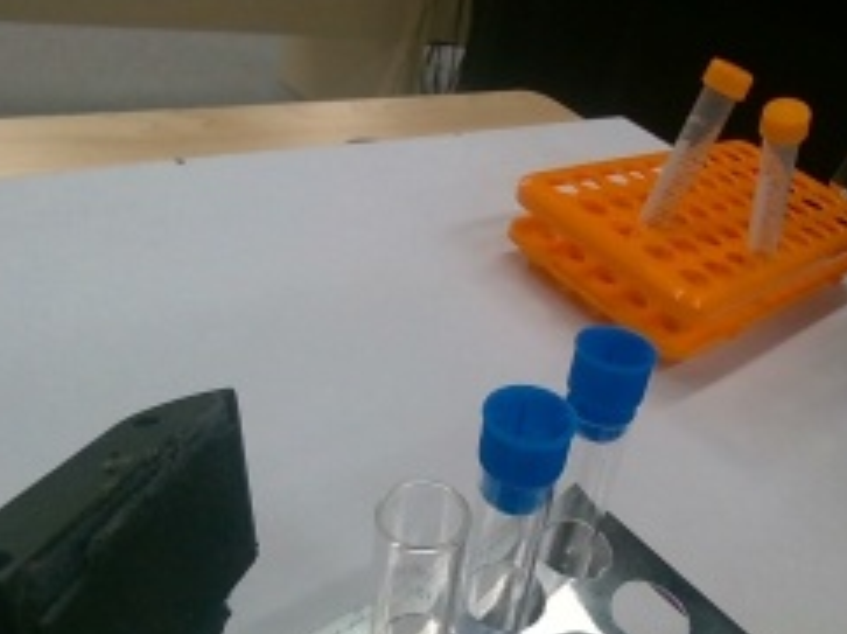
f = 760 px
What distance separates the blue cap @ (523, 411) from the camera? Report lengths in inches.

5.2 in, roughly.

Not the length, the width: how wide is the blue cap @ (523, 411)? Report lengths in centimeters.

Close to 1.4 cm.

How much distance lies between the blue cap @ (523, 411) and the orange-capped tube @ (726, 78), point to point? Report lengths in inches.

It comes to 10.9 in.

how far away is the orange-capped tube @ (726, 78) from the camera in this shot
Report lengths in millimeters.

347 mm from the camera.

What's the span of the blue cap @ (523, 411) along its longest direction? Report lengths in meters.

Estimated 0.022 m.

